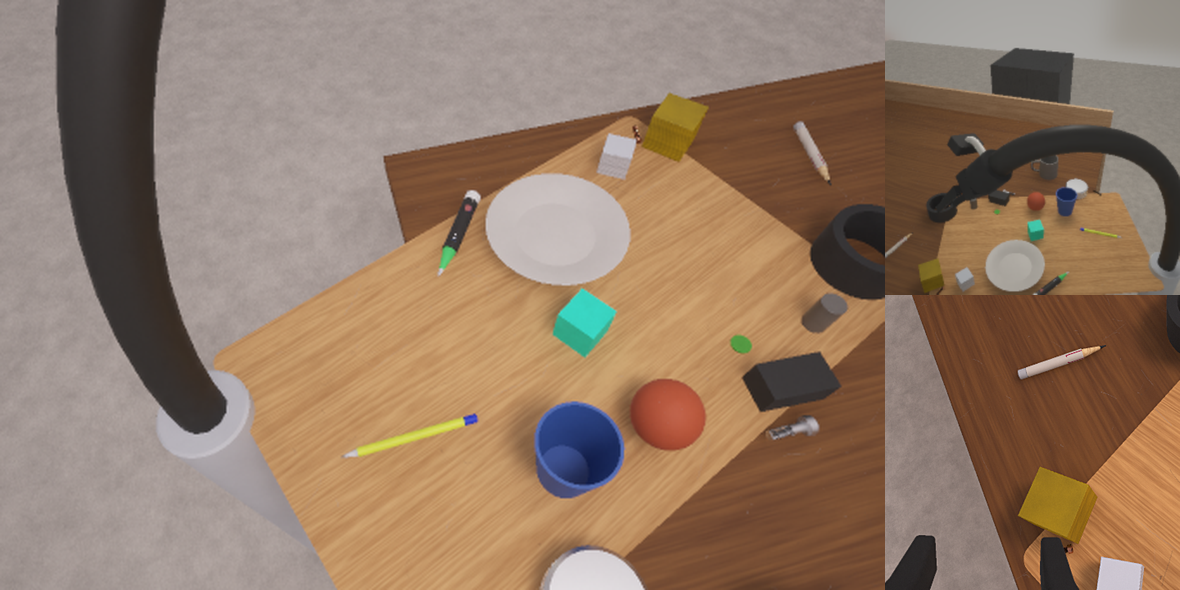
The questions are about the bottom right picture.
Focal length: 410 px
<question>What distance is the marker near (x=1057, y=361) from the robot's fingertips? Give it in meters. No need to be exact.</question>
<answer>~0.39 meters</answer>
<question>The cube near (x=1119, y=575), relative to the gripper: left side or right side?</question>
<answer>right</answer>
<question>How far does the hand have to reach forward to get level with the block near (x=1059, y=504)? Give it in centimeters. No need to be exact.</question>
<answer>~23 centimeters</answer>
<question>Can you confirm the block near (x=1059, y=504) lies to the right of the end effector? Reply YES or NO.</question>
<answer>YES</answer>
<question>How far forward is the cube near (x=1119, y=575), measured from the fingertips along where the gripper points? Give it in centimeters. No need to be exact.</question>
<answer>~19 centimeters</answer>
